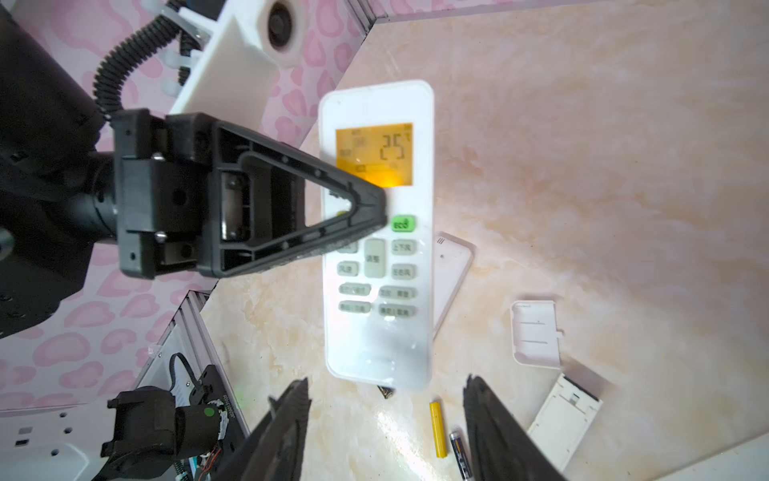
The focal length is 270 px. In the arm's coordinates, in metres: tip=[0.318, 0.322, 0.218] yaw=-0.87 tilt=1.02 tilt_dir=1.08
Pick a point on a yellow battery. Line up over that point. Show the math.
Yellow battery: pixel (439, 435)
Where the gripper would land: (422, 390)
Offset right in the picture ~ -0.057 m (measured parallel to the ground, though from here the point appears right of the landing spot)
Offset up in the picture ~ -0.042 m
Picture right, in the arm's axes = (cos(yaw), sin(yaw)) = (cos(-0.87), sin(-0.87)) = (0.645, -0.764)
Picture up, in the arm's axes = (-sin(yaw), cos(yaw)) = (0.764, 0.645)
Move = offset right * picture right + offset up * picture up = -0.057 * (0.645, -0.764) + (-0.042) * (0.764, 0.645) = (-0.069, 0.016) m
New position = tip + move = (0.318, 0.322) + (-0.069, 0.016) = (0.249, 0.338) m
Distance to move = sqrt((-0.069)**2 + 0.016**2) = 0.071 m
Lined up already (within 0.02 m)? 0.071 >= 0.02, so no
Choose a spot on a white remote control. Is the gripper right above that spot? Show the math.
White remote control: pixel (377, 122)
Where the gripper would land: (422, 390)
Offset right in the picture ~ 0.009 m (measured parallel to the ground, though from here the point appears left of the landing spot)
Offset up in the picture ~ 0.102 m
Picture right, in the arm's axes = (cos(yaw), sin(yaw)) = (cos(-0.87), sin(-0.87)) = (0.645, -0.764)
Picture up, in the arm's axes = (-sin(yaw), cos(yaw)) = (0.764, 0.645)
Move = offset right * picture right + offset up * picture up = 0.009 * (0.645, -0.764) + 0.102 * (0.764, 0.645) = (0.084, 0.059) m
New position = tip + move = (0.318, 0.322) + (0.084, 0.059) = (0.402, 0.381) m
Distance to move = sqrt(0.084**2 + 0.059**2) = 0.103 m
Lined up (within 0.02 m)? 0.103 >= 0.02, so no
